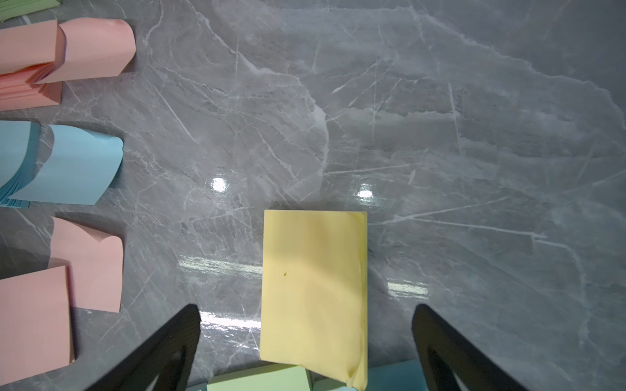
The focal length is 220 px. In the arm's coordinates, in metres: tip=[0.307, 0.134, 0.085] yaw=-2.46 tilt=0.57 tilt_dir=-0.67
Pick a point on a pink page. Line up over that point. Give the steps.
Pink page: at (83, 249)
Spot straight below the gripper: (318, 278)
Gap right in the picture ~ -0.213 m
Gap up in the picture ~ 0.008 m
Picture right, in the arm's axes = (cos(yaw), sin(yaw)) = (cos(-2.46), sin(-2.46)) = (-0.777, -0.630)
Picture up, in the arm's axes = (-sin(yaw), cos(yaw)) = (0.630, -0.777)
Move = gap right * picture right + gap up * picture up = -0.213 * (-0.777, -0.630) + 0.008 * (0.630, -0.777) = (0.171, 0.128) m
New position = tip + move = (0.307, 0.134) + (0.171, 0.128) = (0.478, 0.262) m
Length of the move = sqrt(0.171**2 + 0.128**2) = 0.214 m
Lined up already (within 0.02 m)? 0.214 >= 0.02, so no
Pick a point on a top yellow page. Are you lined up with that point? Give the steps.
Top yellow page: at (314, 296)
Spot straight below the gripper: (318, 278)
Gap right in the picture ~ -0.003 m
Gap up in the picture ~ -0.012 m
Picture right, in the arm's axes = (cos(yaw), sin(yaw)) = (cos(-2.46), sin(-2.46)) = (-0.777, -0.630)
Picture up, in the arm's axes = (-sin(yaw), cos(yaw)) = (0.630, -0.777)
Move = gap right * picture right + gap up * picture up = -0.003 * (-0.777, -0.630) + (-0.012) * (0.630, -0.777) = (-0.005, 0.011) m
New position = tip + move = (0.307, 0.134) + (-0.005, 0.011) = (0.302, 0.145) m
Length of the move = sqrt((-0.005)**2 + 0.011**2) = 0.012 m
Lined up (within 0.02 m)? 0.012 < 0.02, so yes
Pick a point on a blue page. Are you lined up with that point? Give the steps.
Blue page: at (75, 177)
Spot straight below the gripper: (318, 278)
Gap right in the picture ~ -0.218 m
Gap up in the picture ~ 0.068 m
Picture right, in the arm's axes = (cos(yaw), sin(yaw)) = (cos(-2.46), sin(-2.46)) = (-0.777, -0.630)
Picture up, in the arm's axes = (-sin(yaw), cos(yaw)) = (0.630, -0.777)
Move = gap right * picture right + gap up * picture up = -0.218 * (-0.777, -0.630) + 0.068 * (0.630, -0.777) = (0.212, 0.085) m
New position = tip + move = (0.307, 0.134) + (0.212, 0.085) = (0.519, 0.219) m
Length of the move = sqrt(0.212**2 + 0.085**2) = 0.228 m
Lined up (within 0.02 m)? 0.228 >= 0.02, so no
